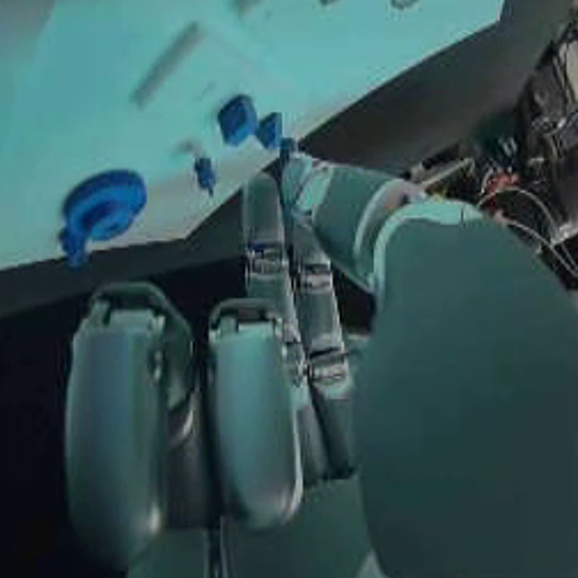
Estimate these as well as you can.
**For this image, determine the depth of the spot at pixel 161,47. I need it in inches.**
5.1 in

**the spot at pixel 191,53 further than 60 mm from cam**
yep

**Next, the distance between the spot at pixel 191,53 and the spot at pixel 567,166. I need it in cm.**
152.8 cm

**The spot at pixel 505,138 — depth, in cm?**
49.8 cm

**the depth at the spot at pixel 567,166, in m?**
0.942 m

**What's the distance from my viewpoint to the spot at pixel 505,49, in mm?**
240 mm

